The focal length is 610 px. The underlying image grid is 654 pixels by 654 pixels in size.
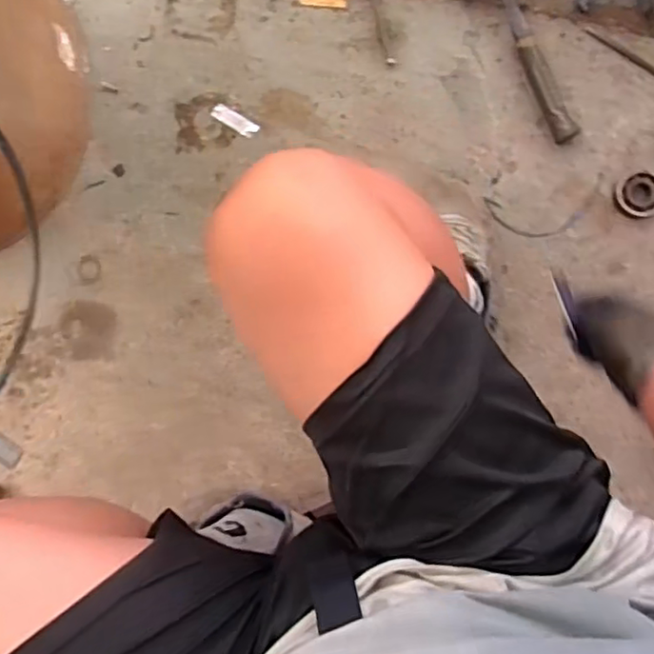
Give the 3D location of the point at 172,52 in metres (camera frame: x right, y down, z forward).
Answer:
(-0.270, -0.480, 1.042)

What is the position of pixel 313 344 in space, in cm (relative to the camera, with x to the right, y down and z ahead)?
(-0.9, 1.1, 41.7)

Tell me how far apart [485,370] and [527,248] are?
0.604 m

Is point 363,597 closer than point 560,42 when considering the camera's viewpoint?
Yes

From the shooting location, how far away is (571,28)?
1.006 meters

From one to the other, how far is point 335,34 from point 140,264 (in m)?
0.515

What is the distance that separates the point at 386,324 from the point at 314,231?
0.253ft

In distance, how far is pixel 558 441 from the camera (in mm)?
463

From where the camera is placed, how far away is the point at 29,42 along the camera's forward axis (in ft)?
2.963

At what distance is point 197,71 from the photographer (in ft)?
3.396

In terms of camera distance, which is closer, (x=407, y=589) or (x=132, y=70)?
(x=407, y=589)

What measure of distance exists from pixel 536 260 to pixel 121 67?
787mm

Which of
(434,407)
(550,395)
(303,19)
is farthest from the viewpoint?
(303,19)

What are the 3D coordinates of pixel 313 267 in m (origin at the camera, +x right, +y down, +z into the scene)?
(-0.009, -0.040, 0.401)

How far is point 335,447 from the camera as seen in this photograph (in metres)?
0.448

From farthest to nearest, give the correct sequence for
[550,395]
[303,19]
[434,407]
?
1. [303,19]
2. [550,395]
3. [434,407]

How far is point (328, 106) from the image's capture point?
3.327 ft

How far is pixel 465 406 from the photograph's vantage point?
40.8 centimetres

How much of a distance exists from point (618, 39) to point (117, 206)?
89.4cm

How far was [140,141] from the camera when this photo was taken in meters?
1.031

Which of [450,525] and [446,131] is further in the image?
[446,131]

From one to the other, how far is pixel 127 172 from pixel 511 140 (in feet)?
2.130

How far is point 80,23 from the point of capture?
1.053m
